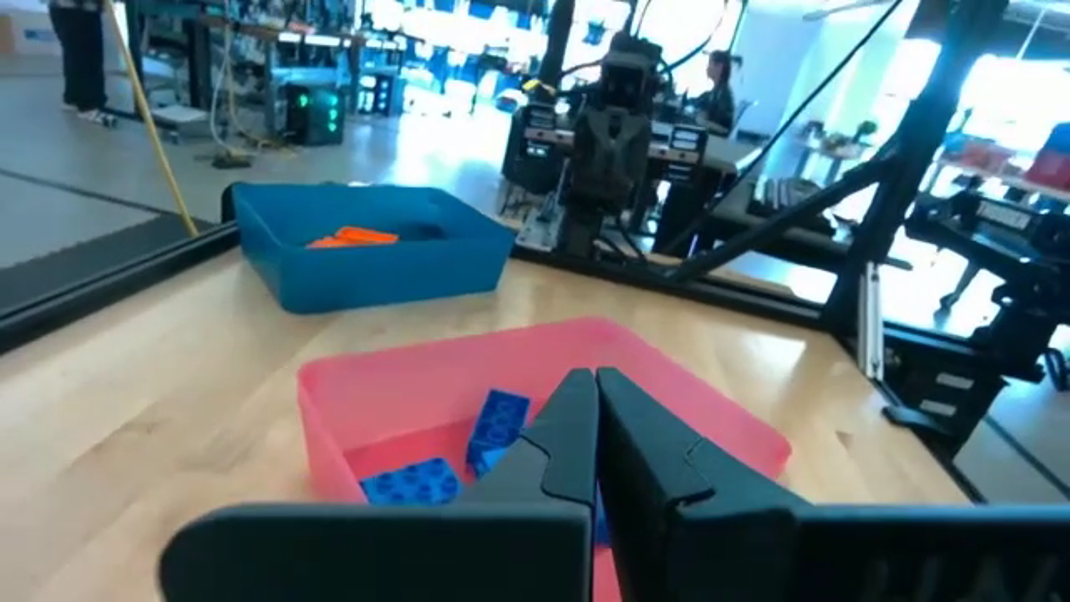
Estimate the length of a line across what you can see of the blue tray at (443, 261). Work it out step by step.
Actual span: about 26.8 cm
Edges: (243, 249), (510, 249)
Span in the image = 510 - 243 = 267 px
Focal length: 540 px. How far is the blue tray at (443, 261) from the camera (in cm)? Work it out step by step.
Distance from the camera = focal length * actual span / span in the image = 540 * 26.8 / 267 = 54.2 cm
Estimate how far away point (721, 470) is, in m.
0.065
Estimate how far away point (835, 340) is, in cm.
70.5
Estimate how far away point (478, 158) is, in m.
5.160
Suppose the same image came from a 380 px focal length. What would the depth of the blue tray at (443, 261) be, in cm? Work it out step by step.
Distance from the camera = focal length * actual span / span in the image = 380 * 26.8 / 267 = 38.1 cm
